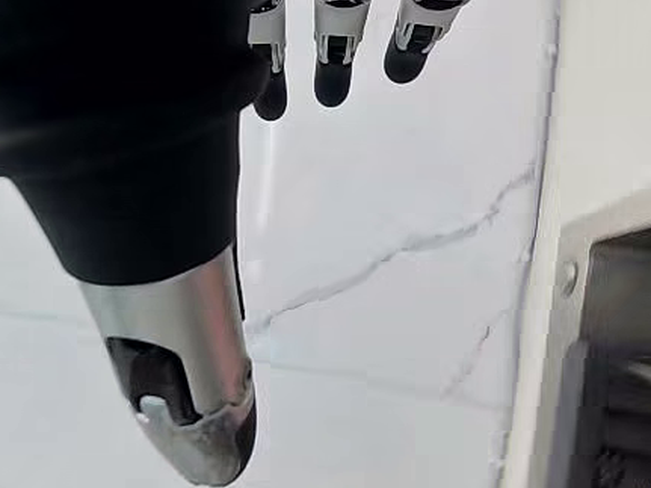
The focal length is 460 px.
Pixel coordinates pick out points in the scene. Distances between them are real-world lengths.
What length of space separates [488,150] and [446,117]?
0.06m

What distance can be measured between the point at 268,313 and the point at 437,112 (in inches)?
11.27

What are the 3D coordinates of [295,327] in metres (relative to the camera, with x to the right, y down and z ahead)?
(-0.031, 0.085, 0.462)

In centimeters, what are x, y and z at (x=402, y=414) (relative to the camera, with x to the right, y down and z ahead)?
(7.2, 16.4, 44.9)

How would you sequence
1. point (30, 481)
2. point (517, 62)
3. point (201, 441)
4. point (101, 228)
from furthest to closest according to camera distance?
point (517, 62)
point (30, 481)
point (201, 441)
point (101, 228)

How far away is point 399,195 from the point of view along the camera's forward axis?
501 millimetres

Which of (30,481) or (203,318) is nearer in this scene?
(203,318)

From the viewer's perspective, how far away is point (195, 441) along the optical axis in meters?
0.07

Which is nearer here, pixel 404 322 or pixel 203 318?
pixel 203 318

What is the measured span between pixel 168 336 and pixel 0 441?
483mm

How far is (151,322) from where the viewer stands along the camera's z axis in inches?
2.33

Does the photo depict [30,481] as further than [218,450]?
Yes

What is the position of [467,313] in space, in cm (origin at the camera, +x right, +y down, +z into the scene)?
(13.9, 7.0, 47.7)

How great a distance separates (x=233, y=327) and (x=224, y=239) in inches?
0.66

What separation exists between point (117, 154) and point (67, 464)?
1.562 ft

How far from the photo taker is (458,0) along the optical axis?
14.5 centimetres

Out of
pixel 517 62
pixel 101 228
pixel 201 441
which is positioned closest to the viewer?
pixel 101 228

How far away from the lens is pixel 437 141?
1.698 feet

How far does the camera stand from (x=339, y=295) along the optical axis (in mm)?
472

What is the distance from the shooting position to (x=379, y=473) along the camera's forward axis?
0.43 m

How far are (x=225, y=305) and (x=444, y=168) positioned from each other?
47.1 centimetres

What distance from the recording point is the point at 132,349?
6.1cm

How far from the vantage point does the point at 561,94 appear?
53.0 cm
